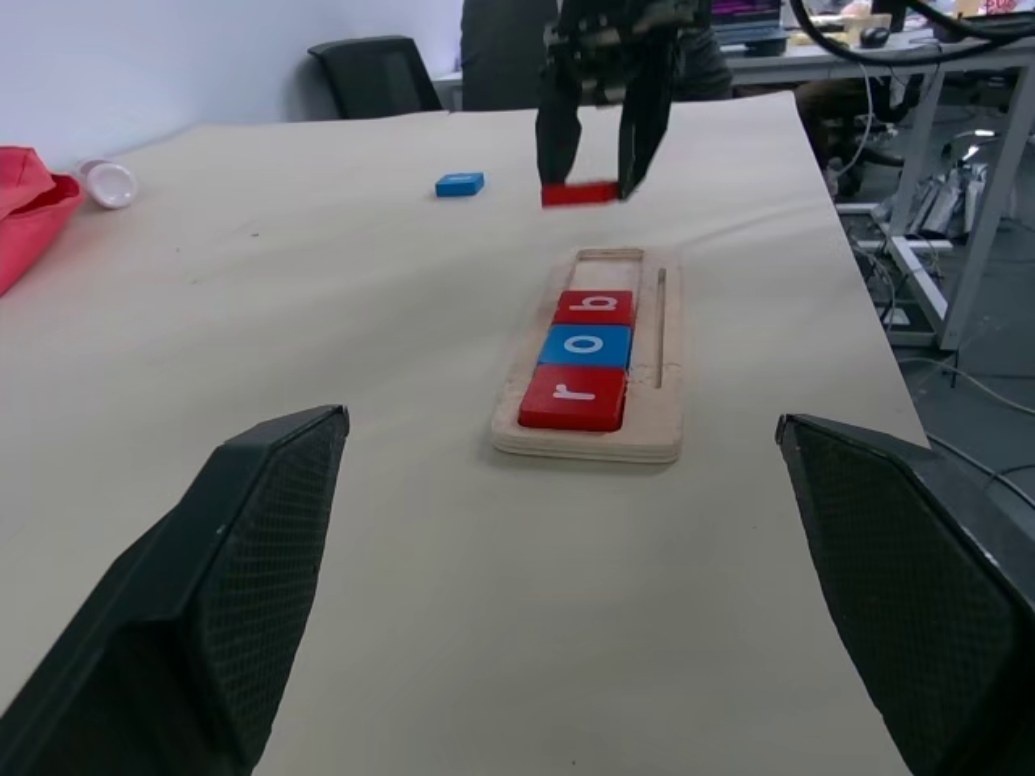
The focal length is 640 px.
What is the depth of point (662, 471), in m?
0.19
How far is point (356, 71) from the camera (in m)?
0.99
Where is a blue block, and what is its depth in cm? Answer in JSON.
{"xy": [576, 346], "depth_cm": 23.4}
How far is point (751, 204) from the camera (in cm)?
37.5
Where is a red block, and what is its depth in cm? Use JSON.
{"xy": [566, 396], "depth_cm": 20.5}
